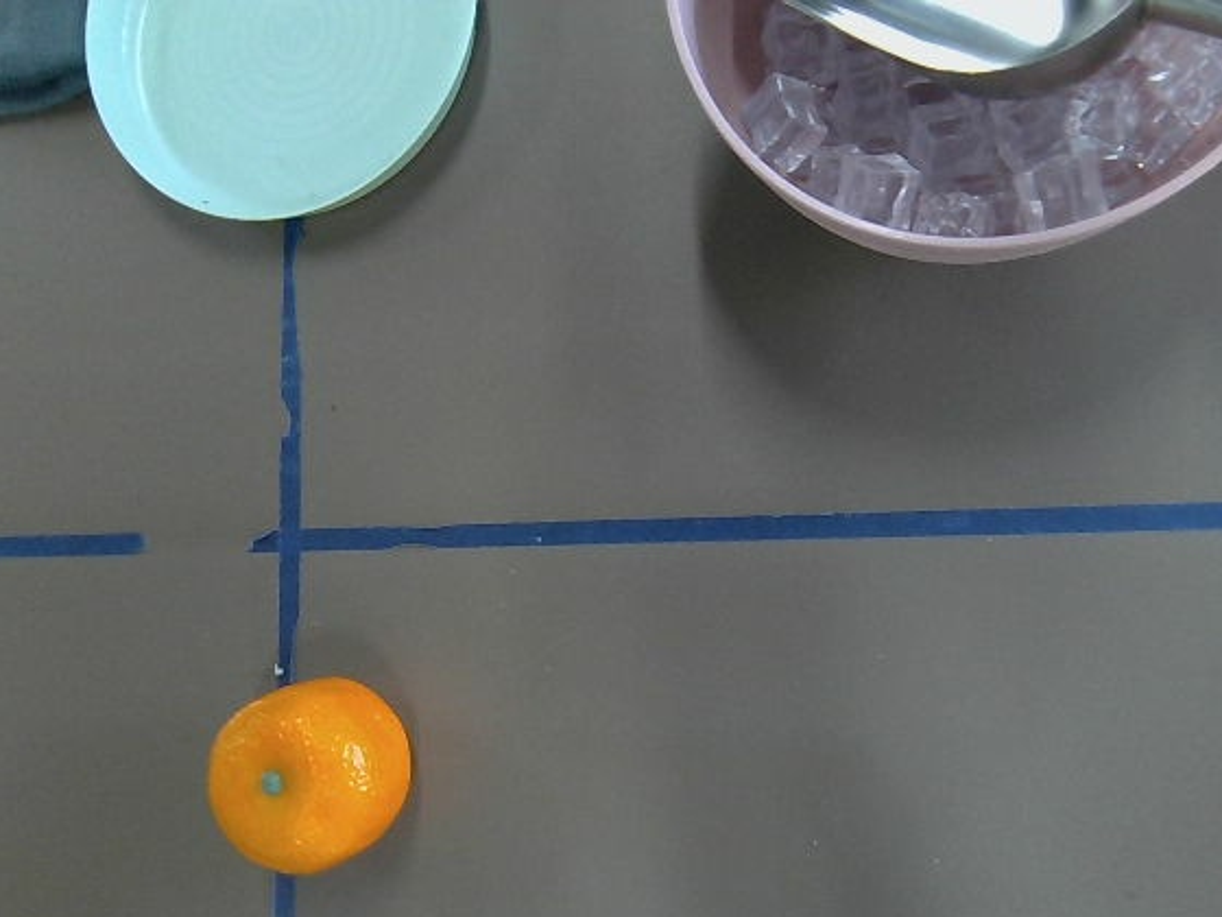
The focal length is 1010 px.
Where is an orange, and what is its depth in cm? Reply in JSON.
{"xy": [310, 763], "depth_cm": 37.7}
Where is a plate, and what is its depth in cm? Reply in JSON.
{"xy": [252, 108], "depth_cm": 45.6}
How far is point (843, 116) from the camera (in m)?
0.357
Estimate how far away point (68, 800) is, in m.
0.457
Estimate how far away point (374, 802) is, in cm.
38.9
